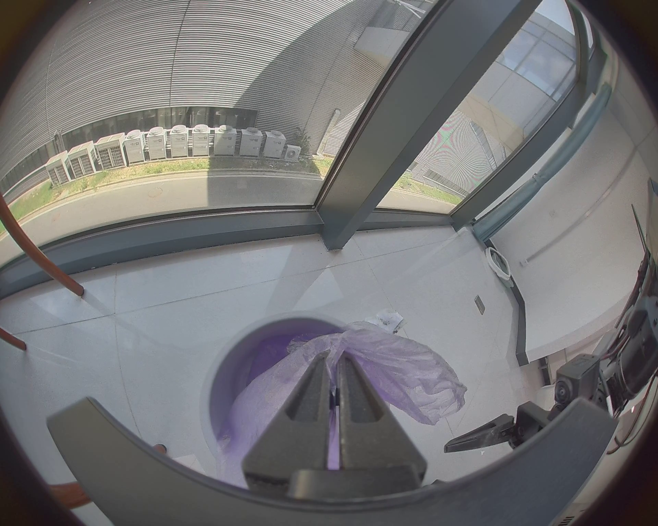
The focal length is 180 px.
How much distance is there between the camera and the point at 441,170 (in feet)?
2.465

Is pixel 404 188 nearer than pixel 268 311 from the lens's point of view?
No

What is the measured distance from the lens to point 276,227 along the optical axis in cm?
50.2

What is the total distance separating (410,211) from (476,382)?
981 mm

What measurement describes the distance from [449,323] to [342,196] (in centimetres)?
71.9

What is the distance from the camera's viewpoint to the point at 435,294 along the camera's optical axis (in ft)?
2.481

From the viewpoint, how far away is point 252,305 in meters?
0.407

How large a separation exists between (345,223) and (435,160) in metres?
0.589

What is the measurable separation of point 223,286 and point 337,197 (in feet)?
1.288

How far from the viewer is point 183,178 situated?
1.069 feet

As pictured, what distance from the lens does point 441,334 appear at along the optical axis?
0.639 m

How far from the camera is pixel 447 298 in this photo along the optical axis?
0.787 meters

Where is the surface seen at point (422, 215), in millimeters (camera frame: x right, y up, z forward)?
(606, 304, 1058)

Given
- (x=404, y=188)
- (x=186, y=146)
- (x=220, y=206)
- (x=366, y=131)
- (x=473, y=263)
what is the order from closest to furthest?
(x=186, y=146), (x=366, y=131), (x=220, y=206), (x=404, y=188), (x=473, y=263)

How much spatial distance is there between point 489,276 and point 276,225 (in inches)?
75.21

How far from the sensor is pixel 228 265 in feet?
1.409

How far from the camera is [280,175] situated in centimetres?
45.6

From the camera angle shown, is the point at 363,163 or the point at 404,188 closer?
the point at 363,163

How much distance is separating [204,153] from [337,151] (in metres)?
0.344

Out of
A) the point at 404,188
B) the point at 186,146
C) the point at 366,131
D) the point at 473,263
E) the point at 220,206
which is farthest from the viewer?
the point at 473,263

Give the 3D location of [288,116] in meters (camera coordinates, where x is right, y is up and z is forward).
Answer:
(-0.092, 0.329, 0.327)

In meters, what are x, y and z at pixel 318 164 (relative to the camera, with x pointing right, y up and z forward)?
(-0.032, 0.283, 0.476)

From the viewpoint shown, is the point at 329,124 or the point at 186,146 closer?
the point at 186,146
